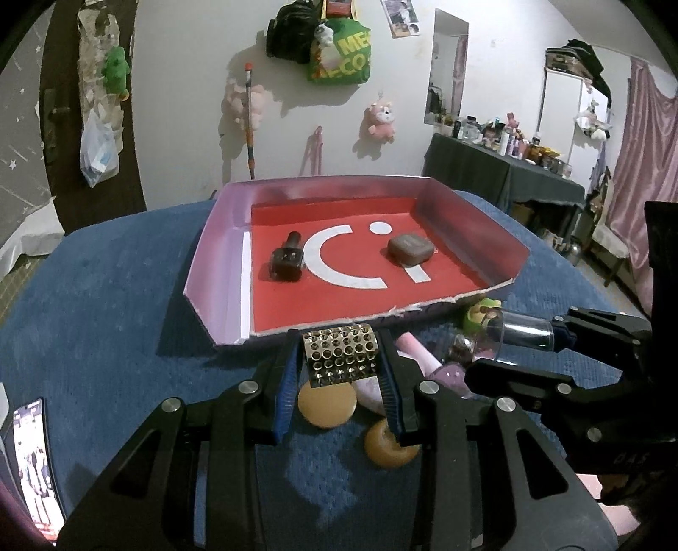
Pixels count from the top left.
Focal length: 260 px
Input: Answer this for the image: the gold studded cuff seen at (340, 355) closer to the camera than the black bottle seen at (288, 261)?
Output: Yes.
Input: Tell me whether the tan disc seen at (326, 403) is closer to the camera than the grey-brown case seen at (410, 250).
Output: Yes.
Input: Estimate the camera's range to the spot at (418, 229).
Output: About 37.3cm.
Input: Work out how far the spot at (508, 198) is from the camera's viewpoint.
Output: About 108.8cm.
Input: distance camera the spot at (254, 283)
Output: About 26.2cm.
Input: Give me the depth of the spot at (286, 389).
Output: About 8.3cm.
